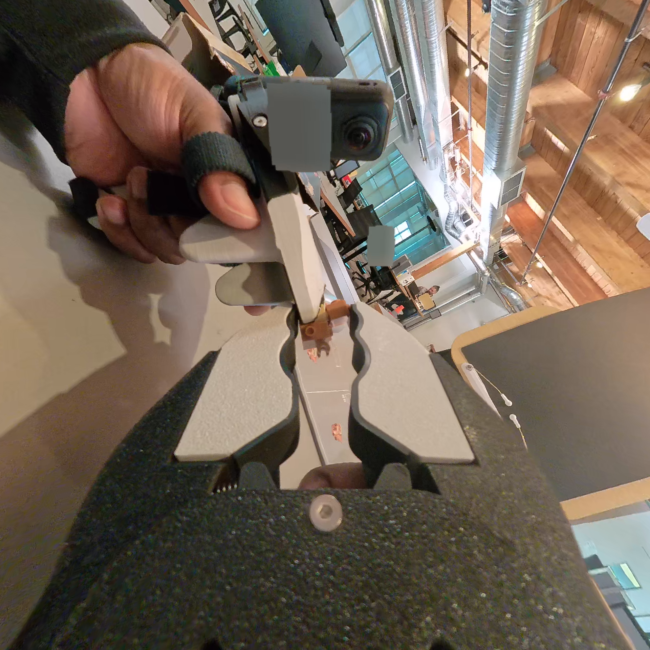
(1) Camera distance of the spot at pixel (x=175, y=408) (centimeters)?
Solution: about 7.3 cm
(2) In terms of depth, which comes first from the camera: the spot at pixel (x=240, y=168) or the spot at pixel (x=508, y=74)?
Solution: the spot at pixel (x=240, y=168)
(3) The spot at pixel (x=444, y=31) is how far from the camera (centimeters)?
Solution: about 389.2 cm
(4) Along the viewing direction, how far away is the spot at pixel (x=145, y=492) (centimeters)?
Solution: about 5.6 cm
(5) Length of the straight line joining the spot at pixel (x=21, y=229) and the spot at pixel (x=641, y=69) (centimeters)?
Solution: about 421.0 cm
